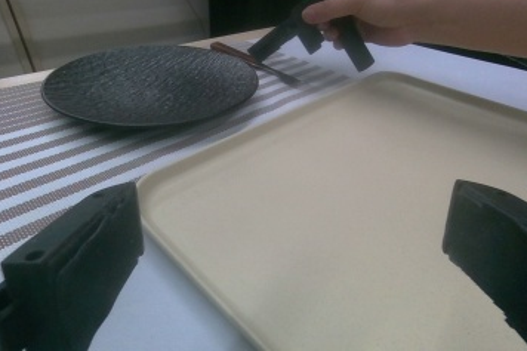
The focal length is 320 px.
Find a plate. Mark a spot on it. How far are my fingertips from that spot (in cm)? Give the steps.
Where the fingertips would meet: at (288, 194), depth: about 11.4 cm
Plate: at (148, 86), depth: about 35.0 cm
Ahead = object depth - fingertip depth = 35.0 - 11.4 = 23.6 cm
Right of the fingertips: about -13.2 cm
Down from the fingertips: about -10.2 cm
Straight-line distance = sqrt(ahead^2 + right^2 + down^2) = sqrt(23.6^2 + (-13.2)^2 + (-10.2)^2) = 28.9 cm
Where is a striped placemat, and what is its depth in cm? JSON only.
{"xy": [33, 159], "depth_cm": 24.7}
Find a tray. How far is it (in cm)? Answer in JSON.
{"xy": [296, 216], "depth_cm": 21.4}
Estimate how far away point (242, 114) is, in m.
0.326
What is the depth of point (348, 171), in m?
0.259
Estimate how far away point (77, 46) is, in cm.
136.5
